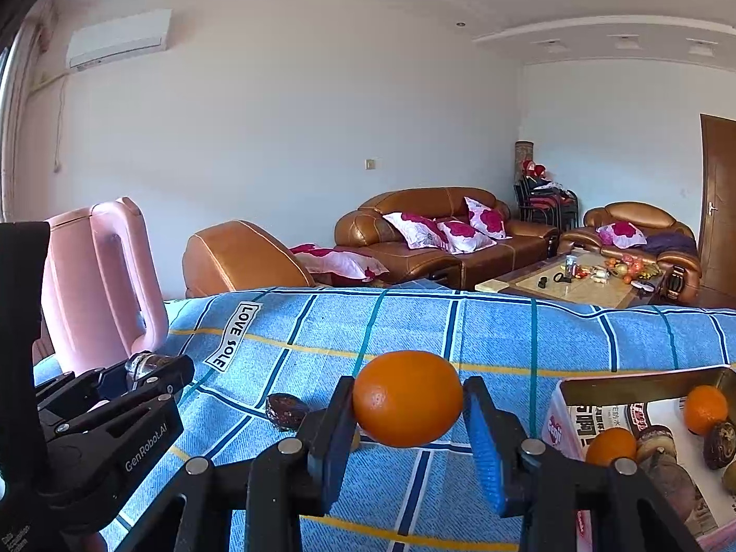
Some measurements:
(1) Where is the dark fruit at (287, 412) relative to the orange at (405, 395) in the image, left or right?
Solution: Left.
(2) Which way, closer to the camera or farther from it, must the orange at (405, 395) be carried to arrive at the dark fruit at (287, 412)?
Solution: Farther.
(3) Would the robot find the orange at (405, 395) narrow enough for its fingers, which open to 26 mm? (Y/N)
Solution: N.
